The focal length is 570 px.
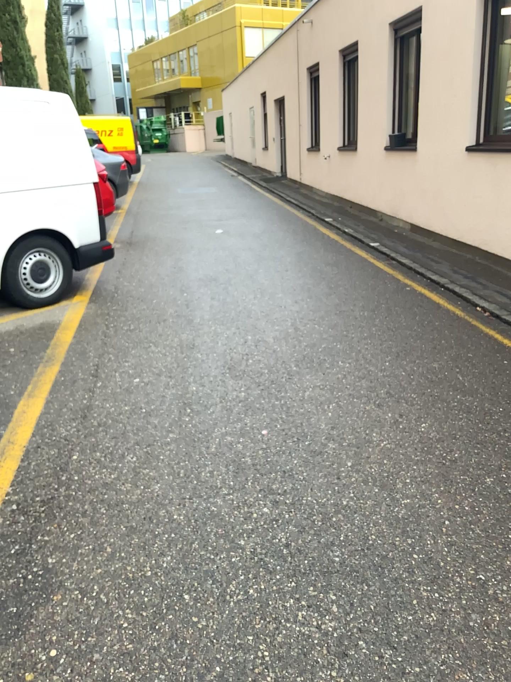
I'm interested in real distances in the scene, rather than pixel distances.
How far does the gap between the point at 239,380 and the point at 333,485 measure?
1226 millimetres

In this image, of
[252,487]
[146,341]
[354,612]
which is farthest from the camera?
[146,341]

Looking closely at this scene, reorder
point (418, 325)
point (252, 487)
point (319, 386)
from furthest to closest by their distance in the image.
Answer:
point (418, 325) > point (319, 386) > point (252, 487)

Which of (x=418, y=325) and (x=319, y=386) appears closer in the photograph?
(x=319, y=386)

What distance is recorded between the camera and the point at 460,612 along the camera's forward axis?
1887 mm

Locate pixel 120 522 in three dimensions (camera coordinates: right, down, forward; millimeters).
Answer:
(-551, 771, 2336)

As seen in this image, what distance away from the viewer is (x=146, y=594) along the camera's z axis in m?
1.97

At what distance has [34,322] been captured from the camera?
477 centimetres

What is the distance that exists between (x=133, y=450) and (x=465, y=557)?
1604 mm

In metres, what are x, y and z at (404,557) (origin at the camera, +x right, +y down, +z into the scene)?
(0.56, 0.83, 2.13)

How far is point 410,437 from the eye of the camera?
2.98m

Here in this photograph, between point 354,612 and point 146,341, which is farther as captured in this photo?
point 146,341

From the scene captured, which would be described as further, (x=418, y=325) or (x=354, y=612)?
(x=418, y=325)

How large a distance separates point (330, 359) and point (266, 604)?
2230 millimetres

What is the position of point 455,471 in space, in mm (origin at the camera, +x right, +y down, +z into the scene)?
(938, 644, 2668)

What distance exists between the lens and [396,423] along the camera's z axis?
3.12m

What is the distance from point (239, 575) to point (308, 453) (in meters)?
0.89

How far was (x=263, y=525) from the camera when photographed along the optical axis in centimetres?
232

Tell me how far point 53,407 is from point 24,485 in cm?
81

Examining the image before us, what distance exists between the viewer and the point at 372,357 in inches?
159

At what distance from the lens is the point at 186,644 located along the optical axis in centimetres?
179

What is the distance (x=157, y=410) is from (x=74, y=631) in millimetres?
1544

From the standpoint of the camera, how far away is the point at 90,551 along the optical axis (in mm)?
2180
